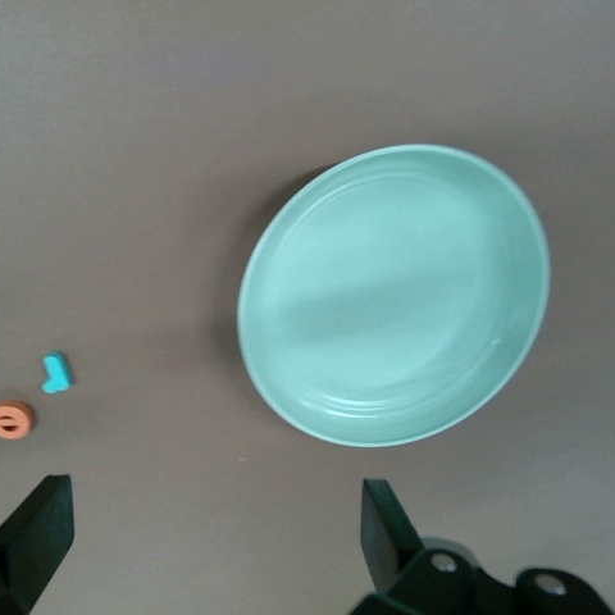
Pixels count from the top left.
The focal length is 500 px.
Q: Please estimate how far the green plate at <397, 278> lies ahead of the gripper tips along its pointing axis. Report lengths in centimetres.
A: about 16.6 centimetres
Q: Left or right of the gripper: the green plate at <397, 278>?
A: right
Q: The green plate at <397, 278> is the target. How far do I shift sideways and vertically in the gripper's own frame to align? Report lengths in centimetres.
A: right by 10.6 centimetres / up by 6.1 centimetres
